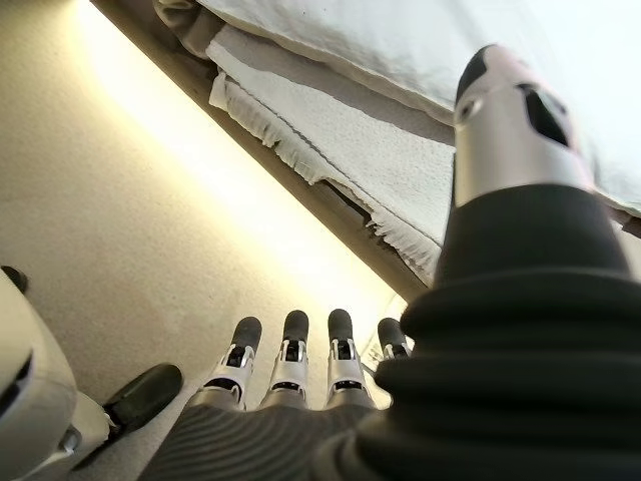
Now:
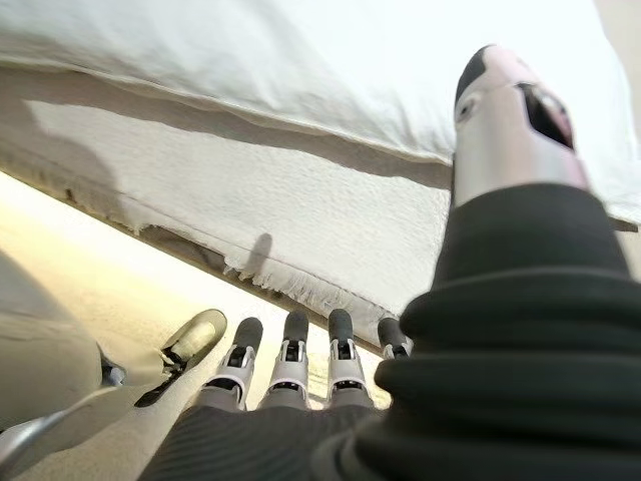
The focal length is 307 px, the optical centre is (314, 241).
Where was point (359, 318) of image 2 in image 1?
hidden
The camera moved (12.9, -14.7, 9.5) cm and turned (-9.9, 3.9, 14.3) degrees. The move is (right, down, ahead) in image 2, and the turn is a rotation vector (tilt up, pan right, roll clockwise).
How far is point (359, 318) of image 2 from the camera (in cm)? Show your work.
Match in image 1: hidden, so can't triangulate
Depth by eye ≈ 35.7 cm
